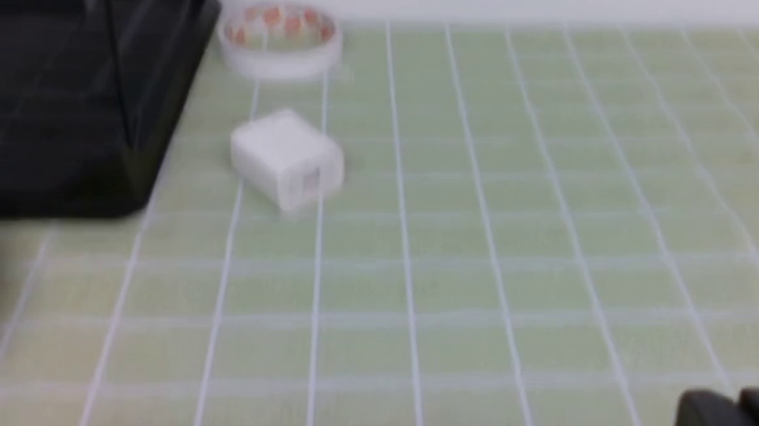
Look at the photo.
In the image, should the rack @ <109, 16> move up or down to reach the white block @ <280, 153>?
down
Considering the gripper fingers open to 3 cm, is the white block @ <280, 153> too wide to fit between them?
yes
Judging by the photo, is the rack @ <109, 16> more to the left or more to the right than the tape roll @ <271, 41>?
left
